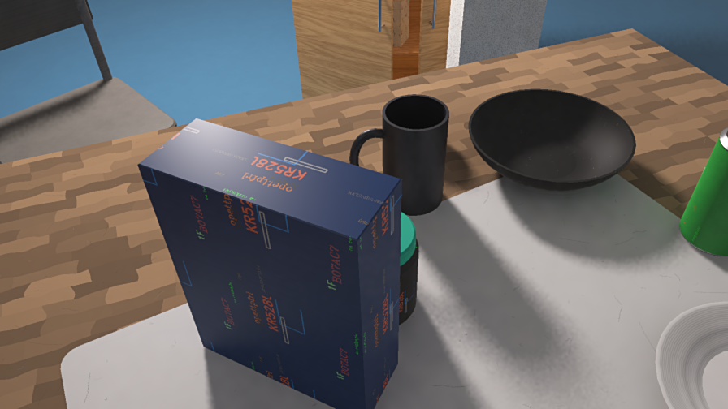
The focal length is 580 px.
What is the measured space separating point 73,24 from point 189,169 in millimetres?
1611

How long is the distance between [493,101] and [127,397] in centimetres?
53.1

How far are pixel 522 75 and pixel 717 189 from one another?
0.381 m

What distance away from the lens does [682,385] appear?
0.472m

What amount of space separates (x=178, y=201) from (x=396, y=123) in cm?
30.6

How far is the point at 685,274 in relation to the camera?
57.3cm

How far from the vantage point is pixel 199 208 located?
38.4 centimetres

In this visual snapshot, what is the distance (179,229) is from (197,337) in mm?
161

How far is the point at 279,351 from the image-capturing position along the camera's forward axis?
0.460 meters

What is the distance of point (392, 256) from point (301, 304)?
70mm

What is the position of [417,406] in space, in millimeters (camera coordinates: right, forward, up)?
(44, 477, -166)

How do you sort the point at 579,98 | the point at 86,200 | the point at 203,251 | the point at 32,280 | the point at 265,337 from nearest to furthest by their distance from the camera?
the point at 203,251
the point at 265,337
the point at 32,280
the point at 86,200
the point at 579,98

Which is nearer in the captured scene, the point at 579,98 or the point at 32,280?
the point at 32,280

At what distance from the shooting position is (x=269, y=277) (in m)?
0.396

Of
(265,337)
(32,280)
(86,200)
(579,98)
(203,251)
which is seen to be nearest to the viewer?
(203,251)

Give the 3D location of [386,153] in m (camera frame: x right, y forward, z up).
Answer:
(0.024, 0.613, 0.053)

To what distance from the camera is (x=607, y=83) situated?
0.847m

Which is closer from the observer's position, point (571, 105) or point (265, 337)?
point (265, 337)

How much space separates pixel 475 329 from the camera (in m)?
0.531

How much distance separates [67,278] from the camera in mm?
592

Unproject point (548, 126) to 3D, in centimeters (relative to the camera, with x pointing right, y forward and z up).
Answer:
(23.8, 75.1, 10.1)

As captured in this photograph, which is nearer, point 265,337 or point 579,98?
point 265,337

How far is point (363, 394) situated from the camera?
0.438 m
